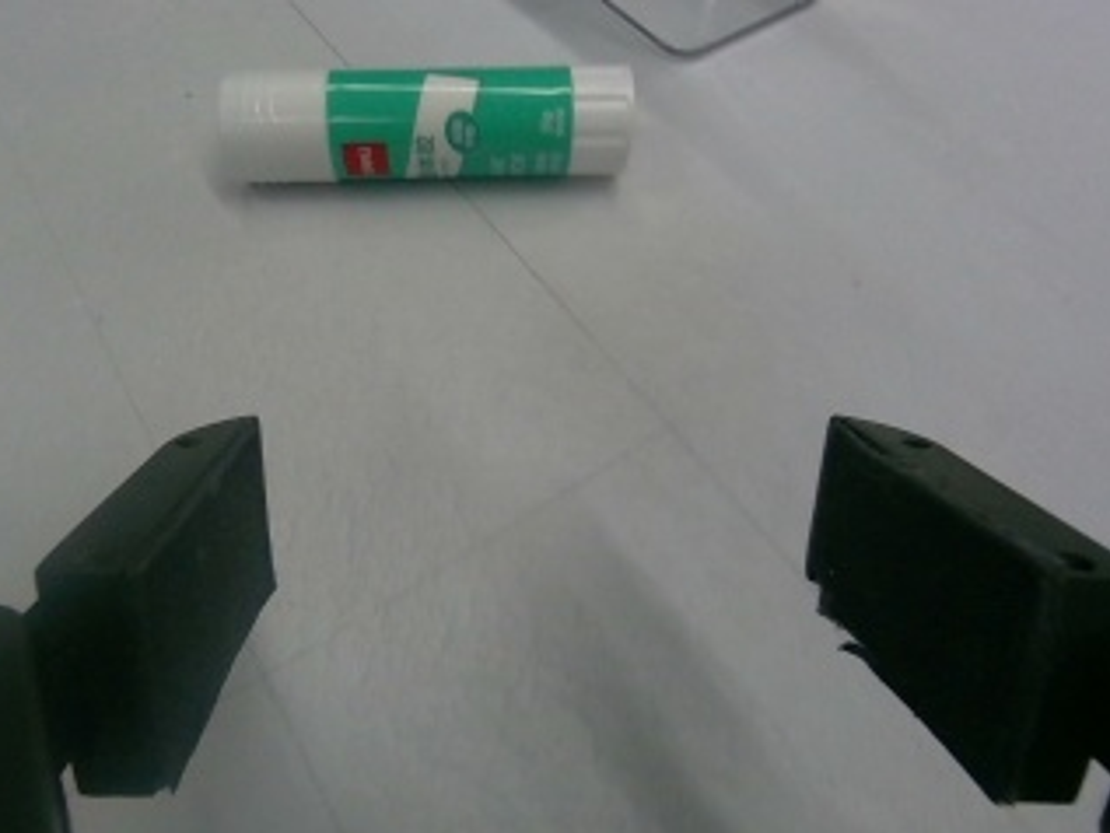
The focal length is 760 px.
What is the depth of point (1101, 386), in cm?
16.2
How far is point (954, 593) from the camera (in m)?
0.074
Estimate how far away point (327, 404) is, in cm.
16.3
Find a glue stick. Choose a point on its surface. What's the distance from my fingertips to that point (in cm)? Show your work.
Where the fingertips would meet: pixel (531, 463), depth: about 11.2 cm
Glue stick: pixel (495, 120), depth: about 17.4 cm
Forward = object depth - fingertip depth = 17.4 - 11.2 = 6.2 cm
Right of the fingertips: about -0.3 cm
Down from the fingertips: about -7.5 cm
Total distance = sqrt(forward^2 + right^2 + down^2) = sqrt(6.2^2 + (-0.3)^2 + (-7.5)^2) = 9.7 cm
